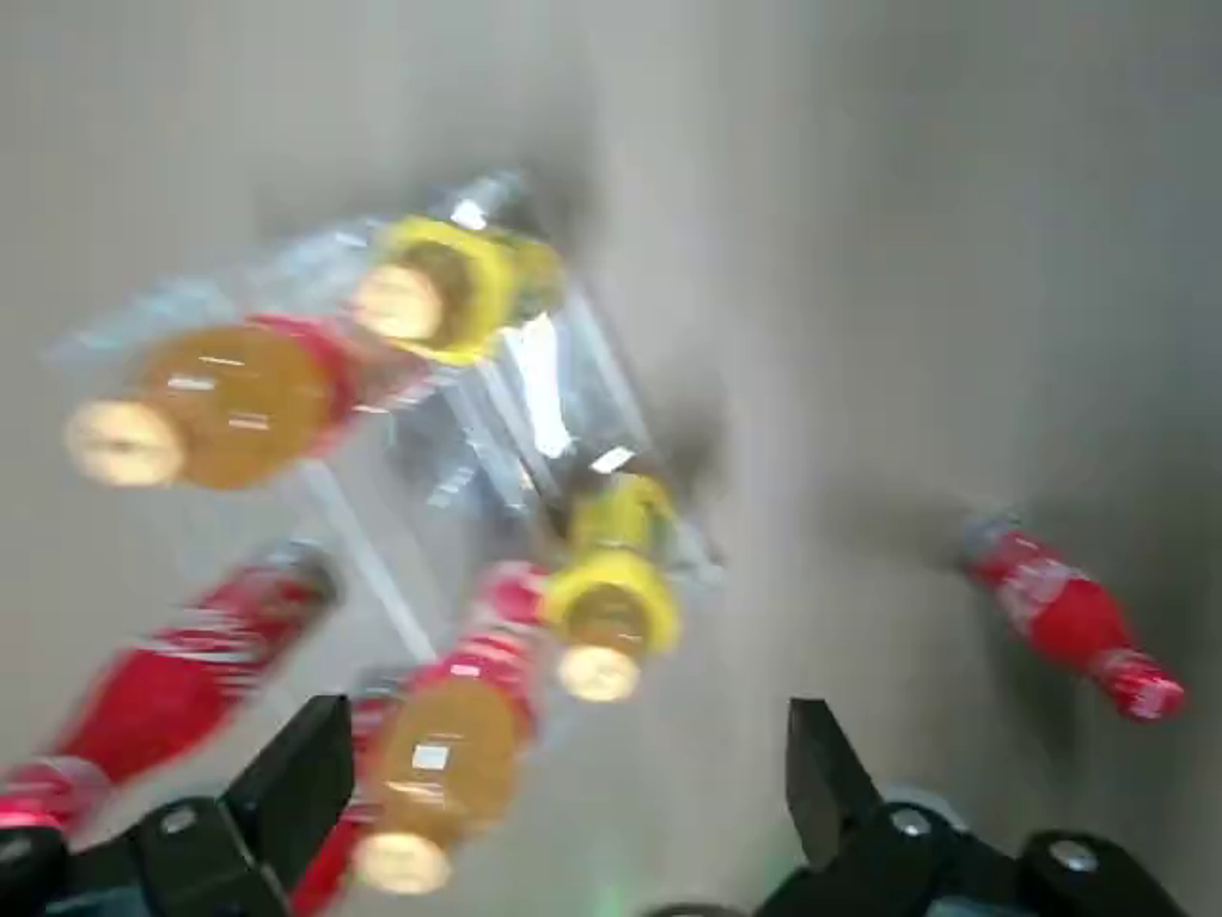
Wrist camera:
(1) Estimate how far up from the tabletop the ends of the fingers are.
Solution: 36 cm
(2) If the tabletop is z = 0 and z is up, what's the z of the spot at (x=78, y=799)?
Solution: 29 cm
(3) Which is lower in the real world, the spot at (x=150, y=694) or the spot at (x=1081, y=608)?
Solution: the spot at (x=1081, y=608)
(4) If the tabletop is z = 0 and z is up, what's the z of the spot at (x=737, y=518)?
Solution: 0 cm
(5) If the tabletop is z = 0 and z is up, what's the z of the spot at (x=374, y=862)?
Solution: 28 cm
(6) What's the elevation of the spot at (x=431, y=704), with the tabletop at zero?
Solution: 22 cm
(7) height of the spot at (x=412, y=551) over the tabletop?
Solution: 0 cm
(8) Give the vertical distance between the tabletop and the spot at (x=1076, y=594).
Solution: 13 cm
